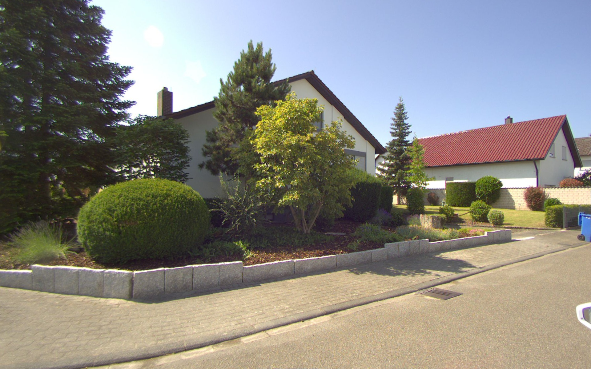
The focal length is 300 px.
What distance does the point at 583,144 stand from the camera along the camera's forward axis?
46.0 m

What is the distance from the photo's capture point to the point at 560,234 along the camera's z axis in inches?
429

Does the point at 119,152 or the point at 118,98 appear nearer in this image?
the point at 119,152

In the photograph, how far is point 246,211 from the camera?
22.4 feet

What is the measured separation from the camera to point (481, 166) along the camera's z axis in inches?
1117

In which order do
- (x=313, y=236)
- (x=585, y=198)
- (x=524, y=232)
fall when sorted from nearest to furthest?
(x=313, y=236), (x=524, y=232), (x=585, y=198)

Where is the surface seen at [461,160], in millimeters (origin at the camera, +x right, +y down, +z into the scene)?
(15772, -2374, 29170)

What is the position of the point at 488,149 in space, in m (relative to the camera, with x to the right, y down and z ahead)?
(17.76, -3.31, 28.13)

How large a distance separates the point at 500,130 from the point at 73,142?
113 ft

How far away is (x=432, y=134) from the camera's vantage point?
3728cm

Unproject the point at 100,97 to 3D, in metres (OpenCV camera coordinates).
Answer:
(-6.52, -2.82, 10.00)

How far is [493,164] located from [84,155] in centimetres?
3047

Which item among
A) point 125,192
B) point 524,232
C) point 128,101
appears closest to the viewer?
point 125,192

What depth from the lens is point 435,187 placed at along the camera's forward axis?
94.4 feet

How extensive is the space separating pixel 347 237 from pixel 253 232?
2.42 meters

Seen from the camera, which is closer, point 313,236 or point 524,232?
point 313,236

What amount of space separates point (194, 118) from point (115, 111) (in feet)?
9.75

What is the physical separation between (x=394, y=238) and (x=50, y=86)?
10.7 metres

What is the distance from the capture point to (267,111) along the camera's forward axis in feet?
26.3

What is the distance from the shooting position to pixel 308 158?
7830 millimetres

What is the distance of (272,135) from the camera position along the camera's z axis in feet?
21.4

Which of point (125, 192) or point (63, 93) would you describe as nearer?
point (125, 192)

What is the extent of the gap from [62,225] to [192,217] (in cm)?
585
